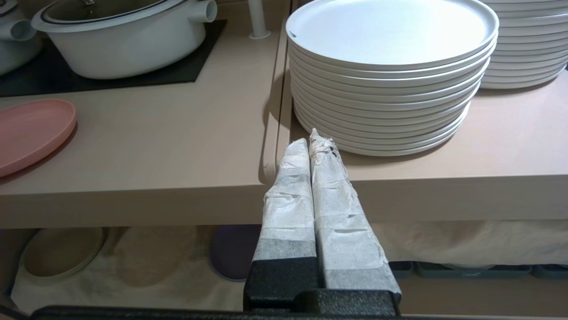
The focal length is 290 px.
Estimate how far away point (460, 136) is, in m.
0.364
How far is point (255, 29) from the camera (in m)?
0.660
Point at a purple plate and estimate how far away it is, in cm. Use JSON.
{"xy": [233, 249], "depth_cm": 73.1}
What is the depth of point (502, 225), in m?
0.555
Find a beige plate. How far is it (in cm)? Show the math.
Location: (61, 251)
Edges: (23, 253), (98, 251)
Apparent size = √((98 - 23)² + (253 - 251)²) = 75 px
True size ≈ 21.5 cm
Distance from the camera = focal length · true size / apparent size = 290 · 21.5 / 75 = 83.1 cm
